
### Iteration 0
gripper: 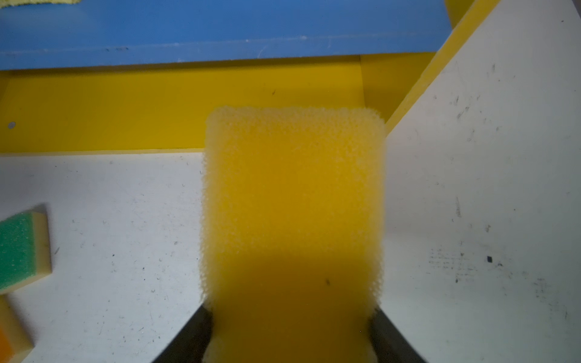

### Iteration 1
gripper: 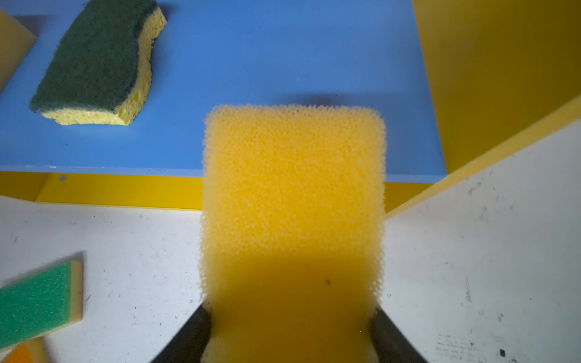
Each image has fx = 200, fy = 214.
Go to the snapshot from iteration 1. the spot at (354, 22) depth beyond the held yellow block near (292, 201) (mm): 95
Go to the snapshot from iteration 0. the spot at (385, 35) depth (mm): 113
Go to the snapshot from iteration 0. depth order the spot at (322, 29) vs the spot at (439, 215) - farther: spot at (439, 215)
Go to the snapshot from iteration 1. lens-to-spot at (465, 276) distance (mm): 227
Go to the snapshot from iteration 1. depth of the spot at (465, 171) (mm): 115
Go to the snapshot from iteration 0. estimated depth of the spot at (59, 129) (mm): 261
